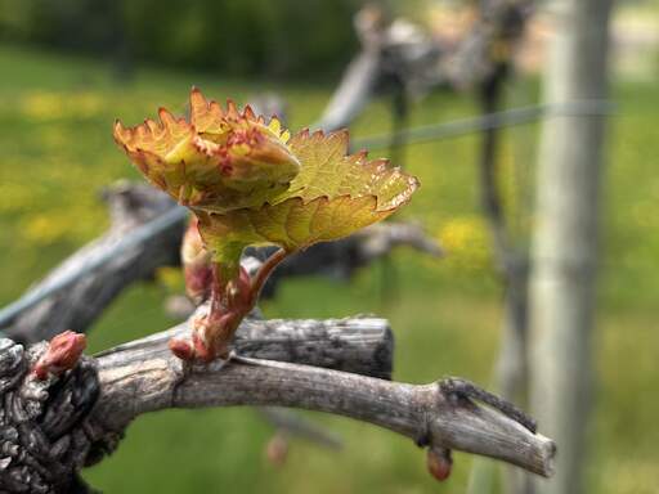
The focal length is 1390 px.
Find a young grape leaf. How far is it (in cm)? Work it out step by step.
Location: (313, 201)
Edge pixels: (205, 239), (398, 170)
Size in pixels = √((398 − 205)² + (239 − 170)²) = 205 px
Actual size ≈ 3.5 cm
Depth = focal length × actual size / size in pixels = 1390 × 3.5 / 205 = 23.7 cm
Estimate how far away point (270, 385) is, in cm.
24.7
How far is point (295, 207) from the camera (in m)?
0.23
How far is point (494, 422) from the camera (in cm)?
24.4
